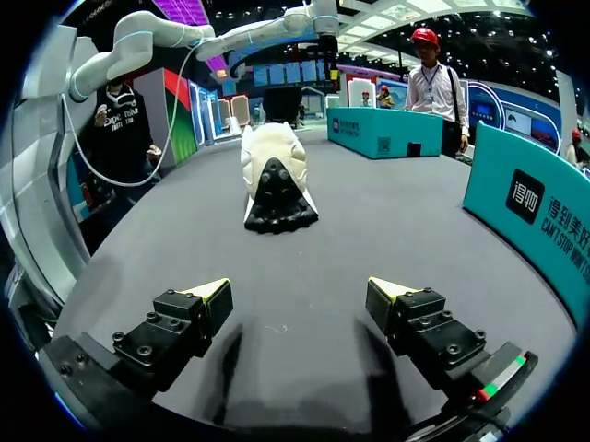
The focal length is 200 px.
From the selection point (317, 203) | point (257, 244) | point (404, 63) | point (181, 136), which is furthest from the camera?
point (404, 63)

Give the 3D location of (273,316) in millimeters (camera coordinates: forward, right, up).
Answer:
(132, -20, -79)

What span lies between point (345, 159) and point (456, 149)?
1.251m

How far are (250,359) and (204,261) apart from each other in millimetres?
123

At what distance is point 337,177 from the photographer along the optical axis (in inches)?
14.90

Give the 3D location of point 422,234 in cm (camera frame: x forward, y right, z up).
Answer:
(20.1, 14.9, -2.7)

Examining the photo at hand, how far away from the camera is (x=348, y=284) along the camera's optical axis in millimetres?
154

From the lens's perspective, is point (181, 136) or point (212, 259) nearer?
point (212, 259)

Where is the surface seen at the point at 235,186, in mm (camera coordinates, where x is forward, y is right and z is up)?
(377, -128, 52)

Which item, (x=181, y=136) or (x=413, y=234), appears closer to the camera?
(x=413, y=234)

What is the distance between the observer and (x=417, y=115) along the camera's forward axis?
44.0 centimetres

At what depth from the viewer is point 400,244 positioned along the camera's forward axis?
7.54 inches

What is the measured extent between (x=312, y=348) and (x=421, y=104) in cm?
161.4

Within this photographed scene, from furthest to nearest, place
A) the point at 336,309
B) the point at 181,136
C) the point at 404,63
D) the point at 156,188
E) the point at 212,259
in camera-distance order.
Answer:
the point at 404,63 → the point at 181,136 → the point at 156,188 → the point at 212,259 → the point at 336,309

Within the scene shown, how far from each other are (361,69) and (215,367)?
8070mm

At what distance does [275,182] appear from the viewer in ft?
0.666

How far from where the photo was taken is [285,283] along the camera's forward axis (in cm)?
16.2

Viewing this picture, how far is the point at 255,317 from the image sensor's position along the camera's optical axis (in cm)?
13.1

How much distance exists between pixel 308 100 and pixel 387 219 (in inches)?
266.38

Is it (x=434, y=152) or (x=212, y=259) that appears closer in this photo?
(x=212, y=259)

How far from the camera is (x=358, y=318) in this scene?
12.4 cm

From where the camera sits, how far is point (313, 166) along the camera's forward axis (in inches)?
17.97

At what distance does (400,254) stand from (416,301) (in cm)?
12.3
